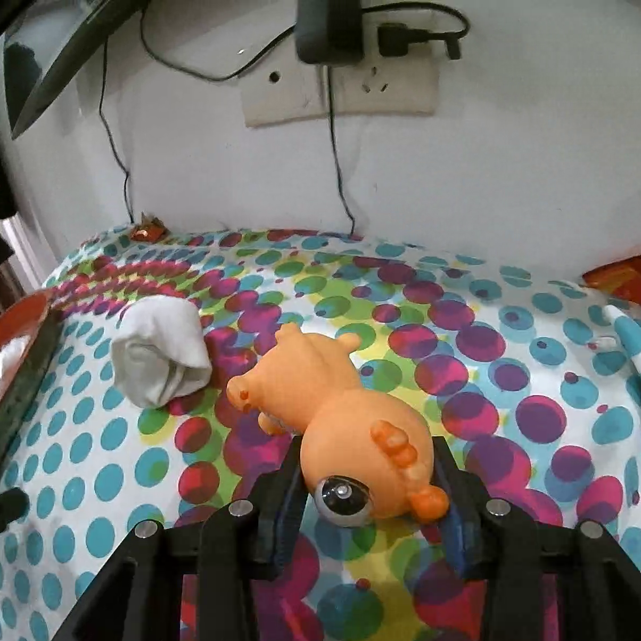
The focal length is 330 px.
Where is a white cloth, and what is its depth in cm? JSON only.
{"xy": [160, 359], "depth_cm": 15.2}
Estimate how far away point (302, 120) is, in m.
0.214
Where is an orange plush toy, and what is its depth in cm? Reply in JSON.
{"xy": [367, 452], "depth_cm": 7.8}
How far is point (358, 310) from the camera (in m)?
0.213
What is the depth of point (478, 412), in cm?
15.4
